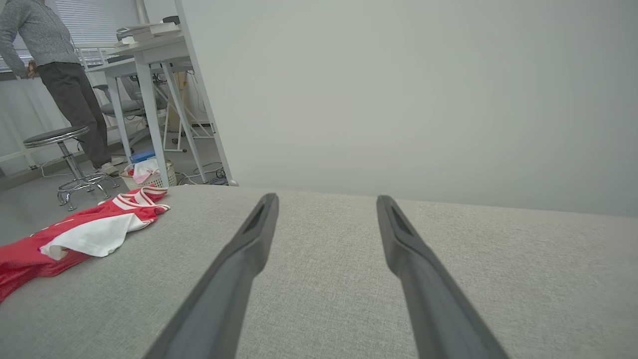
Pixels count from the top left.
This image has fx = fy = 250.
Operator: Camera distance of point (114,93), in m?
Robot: Roughly 1.552 m.
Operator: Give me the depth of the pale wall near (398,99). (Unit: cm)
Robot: The camera is 57.8 cm from the pale wall near (398,99).
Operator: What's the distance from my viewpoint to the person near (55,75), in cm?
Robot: Depth: 168.7 cm.
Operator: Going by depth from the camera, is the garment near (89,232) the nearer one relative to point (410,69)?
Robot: yes
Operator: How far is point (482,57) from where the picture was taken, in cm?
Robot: Maybe 48.4 cm.
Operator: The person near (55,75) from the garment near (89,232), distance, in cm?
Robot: Roughly 221.8 cm in a straight line.
